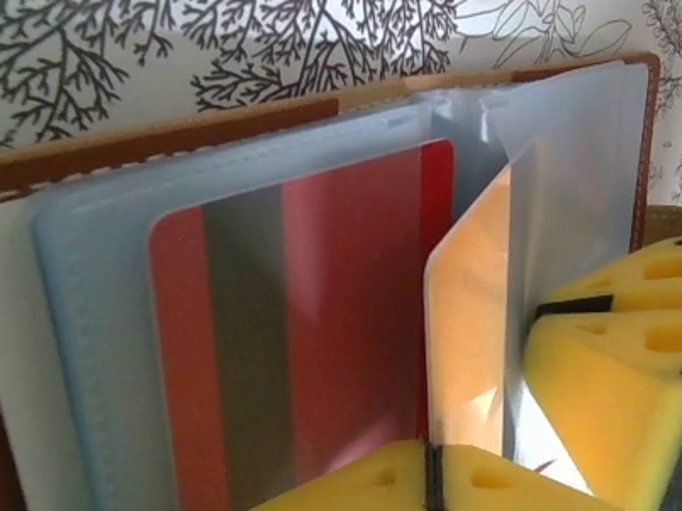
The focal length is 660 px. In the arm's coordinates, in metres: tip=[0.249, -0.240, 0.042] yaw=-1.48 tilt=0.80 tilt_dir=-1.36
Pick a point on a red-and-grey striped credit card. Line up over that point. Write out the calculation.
Red-and-grey striped credit card: at (297, 320)
Going straight down, the gripper lands at: (366, 432)
Error right in the image ≈ -0.011 m
Error up in the image ≈ 0.025 m
Image right, in the arm's axes = (cos(yaw), sin(yaw)) = (cos(-1.48), sin(-1.48)) = (0.091, -0.996)
Image up, in the arm's axes = (-sin(yaw), cos(yaw)) = (0.996, 0.091)
Move = error right × image right + error up × image up = -0.011 × (0.091, -0.996) + 0.025 × (0.996, 0.091) = (0.024, 0.013) m
Goal = tip + move = (0.249, -0.240) + (0.024, 0.013) = (0.273, -0.227) m
Distance to move = √(0.024² + 0.013²) = 0.027 m
Already lined up (within 0.02 m)? 0.027 ≥ 0.02, so no
